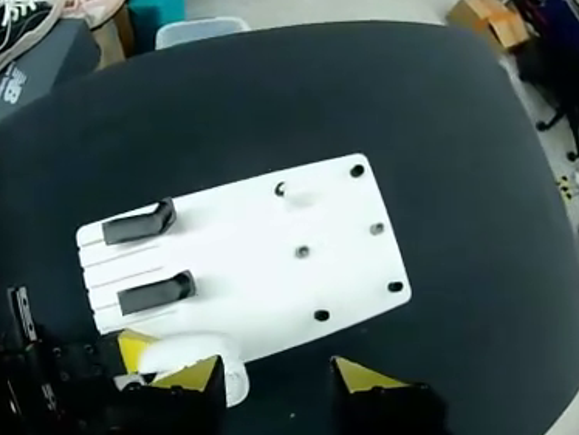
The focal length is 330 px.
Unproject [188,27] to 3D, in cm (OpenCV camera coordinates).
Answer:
(-33.8, -65.9, 94.5)

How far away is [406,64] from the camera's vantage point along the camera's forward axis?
39.4 centimetres

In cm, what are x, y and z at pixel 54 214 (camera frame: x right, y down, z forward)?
(-23.3, -0.7, 26.6)

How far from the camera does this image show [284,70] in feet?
1.147

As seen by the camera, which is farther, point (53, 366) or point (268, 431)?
point (268, 431)

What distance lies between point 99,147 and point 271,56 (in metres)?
0.218

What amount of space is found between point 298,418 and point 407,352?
0.132 m

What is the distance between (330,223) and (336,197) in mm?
28

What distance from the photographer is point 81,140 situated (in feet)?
0.943

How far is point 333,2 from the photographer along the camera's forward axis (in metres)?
1.412

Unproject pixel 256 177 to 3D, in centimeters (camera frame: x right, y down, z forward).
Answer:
(-3.1, -3.8, 30.5)

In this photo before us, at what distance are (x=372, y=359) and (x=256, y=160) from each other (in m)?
0.230

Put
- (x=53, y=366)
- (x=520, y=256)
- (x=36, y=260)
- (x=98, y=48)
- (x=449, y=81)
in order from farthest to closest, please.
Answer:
(x=98, y=48) → (x=449, y=81) → (x=520, y=256) → (x=36, y=260) → (x=53, y=366)

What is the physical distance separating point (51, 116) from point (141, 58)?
0.408 feet

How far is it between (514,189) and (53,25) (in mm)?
844

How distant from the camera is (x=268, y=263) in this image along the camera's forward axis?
0.950 feet

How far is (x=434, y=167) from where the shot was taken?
360 millimetres

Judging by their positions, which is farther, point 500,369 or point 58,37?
point 58,37

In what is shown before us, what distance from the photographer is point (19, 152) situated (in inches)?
10.61

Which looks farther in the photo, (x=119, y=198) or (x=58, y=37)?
(x=58, y=37)

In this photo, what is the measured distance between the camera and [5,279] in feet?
0.783

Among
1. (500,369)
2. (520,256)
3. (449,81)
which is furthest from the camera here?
(449,81)

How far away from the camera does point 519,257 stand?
0.364m
